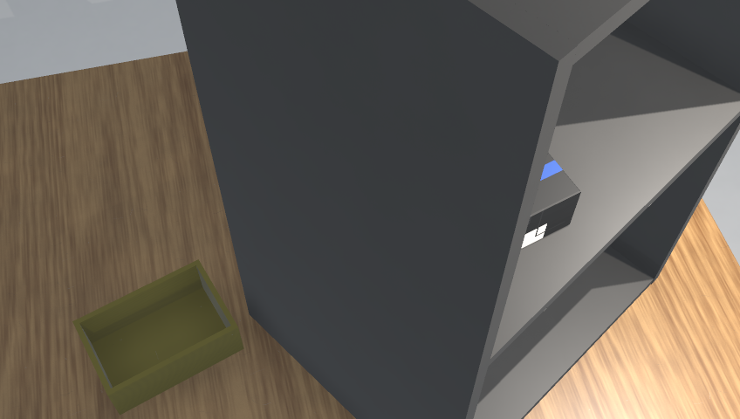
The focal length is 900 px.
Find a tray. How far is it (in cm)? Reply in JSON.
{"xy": [159, 336], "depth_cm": 79.0}
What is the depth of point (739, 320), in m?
0.805
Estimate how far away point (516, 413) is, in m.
0.745
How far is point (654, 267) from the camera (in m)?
0.806
